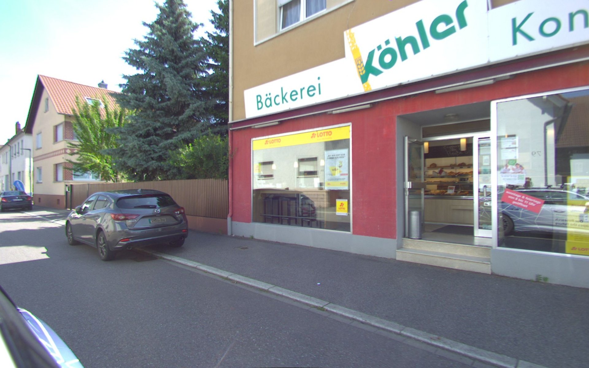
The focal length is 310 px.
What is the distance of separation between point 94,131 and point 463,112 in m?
17.3

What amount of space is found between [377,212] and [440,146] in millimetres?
3822

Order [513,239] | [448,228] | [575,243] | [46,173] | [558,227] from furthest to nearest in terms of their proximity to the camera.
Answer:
[46,173], [558,227], [448,228], [513,239], [575,243]

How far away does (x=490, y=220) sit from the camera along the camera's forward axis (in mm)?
7309

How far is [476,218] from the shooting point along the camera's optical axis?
749 centimetres

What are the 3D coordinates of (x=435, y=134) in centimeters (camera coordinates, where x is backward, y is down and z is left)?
(-656, -102, -313)

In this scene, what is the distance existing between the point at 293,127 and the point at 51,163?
24412mm

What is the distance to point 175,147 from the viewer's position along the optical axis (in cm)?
1125

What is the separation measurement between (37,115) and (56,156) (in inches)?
275

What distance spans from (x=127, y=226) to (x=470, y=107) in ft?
22.5

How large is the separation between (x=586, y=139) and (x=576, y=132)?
28 cm

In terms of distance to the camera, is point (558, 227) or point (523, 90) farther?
point (558, 227)

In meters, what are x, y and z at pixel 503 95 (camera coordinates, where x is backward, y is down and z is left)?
(-4.70, -1.30, -3.28)

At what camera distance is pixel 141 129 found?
39.0 feet

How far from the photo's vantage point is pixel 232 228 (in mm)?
8909

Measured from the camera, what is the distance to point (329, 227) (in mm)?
7010

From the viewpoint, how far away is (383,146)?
590 centimetres

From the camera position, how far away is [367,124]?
6.15 m

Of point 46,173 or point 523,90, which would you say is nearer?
point 523,90

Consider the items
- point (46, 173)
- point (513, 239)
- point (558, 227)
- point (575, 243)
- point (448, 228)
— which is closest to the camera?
point (575, 243)

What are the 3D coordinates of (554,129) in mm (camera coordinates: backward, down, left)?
(-6891, -1164, -5950)

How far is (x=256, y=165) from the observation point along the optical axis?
8.35 metres
